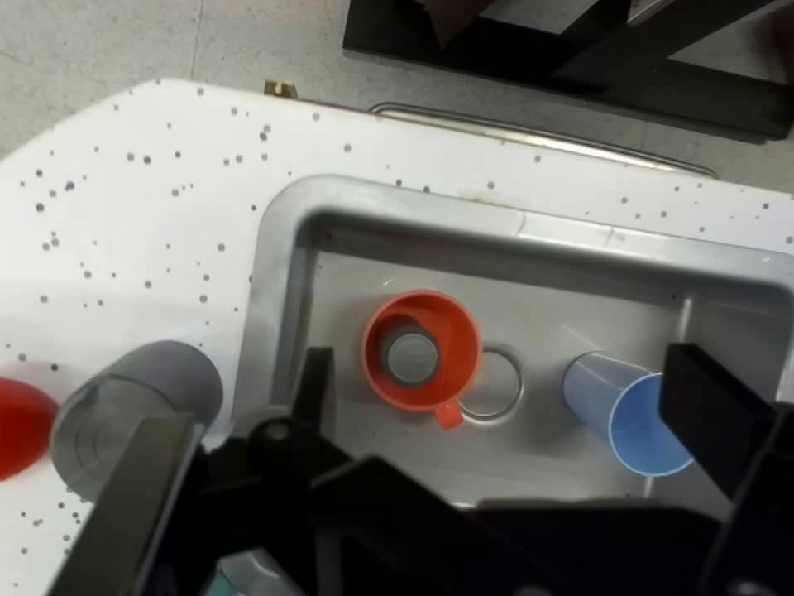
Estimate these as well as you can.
The span of the orange cup @ x=457, y=372 from edge to edge is 2.3 inches.
Of the grey cup @ x=170, y=384 and the orange cup @ x=457, y=372, the one farther from the camera is the orange cup.
The image puts the sink at a depth of 10.2 inches.
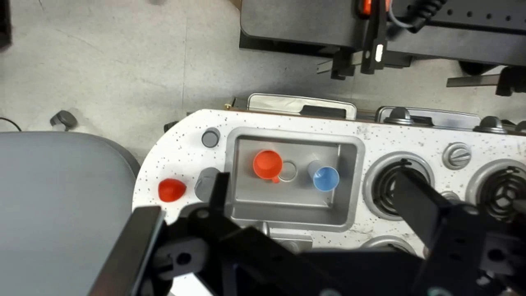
Of the larger grey cylinder and the orange-red plastic cup @ x=267, y=164, the one farther from the camera is the orange-red plastic cup.
The image puts the grey rectangular sink basin at a depth of 23.4 inches.
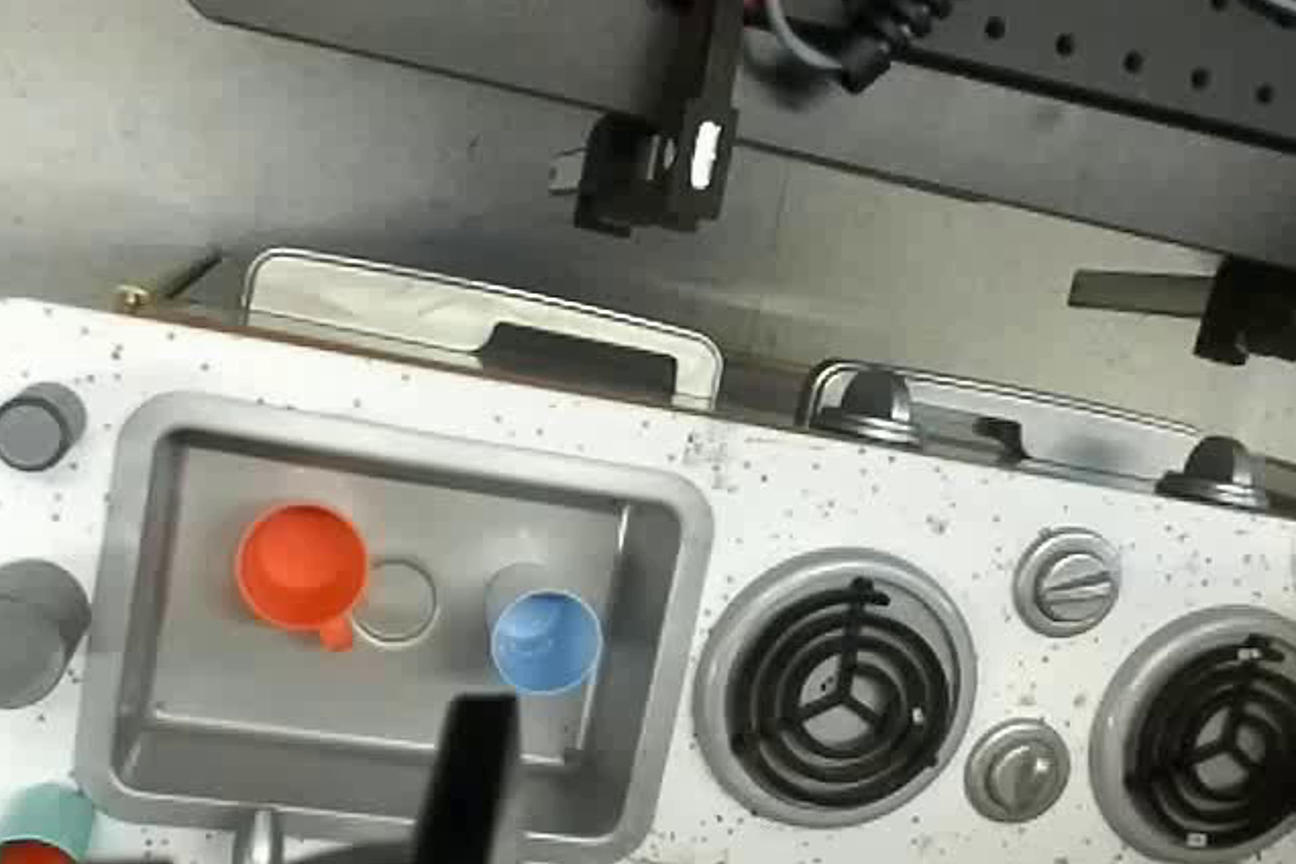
The image puts the orange cup at a depth of 25.3 inches.
